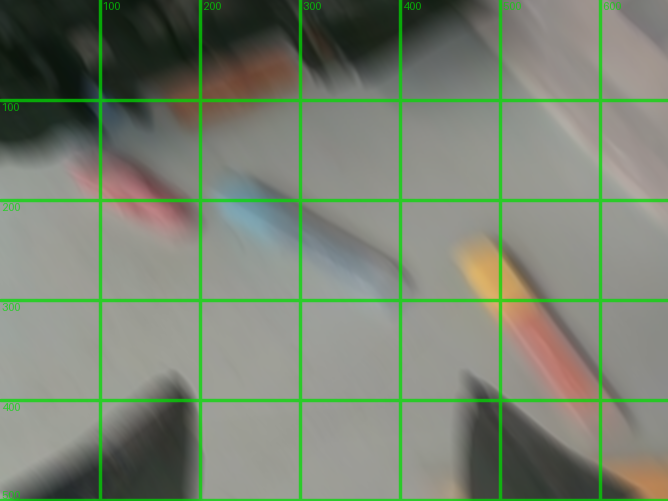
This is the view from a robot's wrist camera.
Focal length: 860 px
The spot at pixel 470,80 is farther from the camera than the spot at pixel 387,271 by 7.3 centimeters.
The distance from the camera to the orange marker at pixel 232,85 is 53.9 centimeters.
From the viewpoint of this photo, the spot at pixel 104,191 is 51.0 centimeters away.
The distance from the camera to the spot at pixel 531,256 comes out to 45.5 centimeters.
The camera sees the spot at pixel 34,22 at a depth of 42.6 centimeters.
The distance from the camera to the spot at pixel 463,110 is 51.6 centimeters.
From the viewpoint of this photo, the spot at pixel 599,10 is 43.3 centimeters away.
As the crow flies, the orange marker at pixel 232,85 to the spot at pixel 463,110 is 14.2 centimeters.
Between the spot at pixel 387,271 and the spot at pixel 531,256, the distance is 7.7 centimeters.
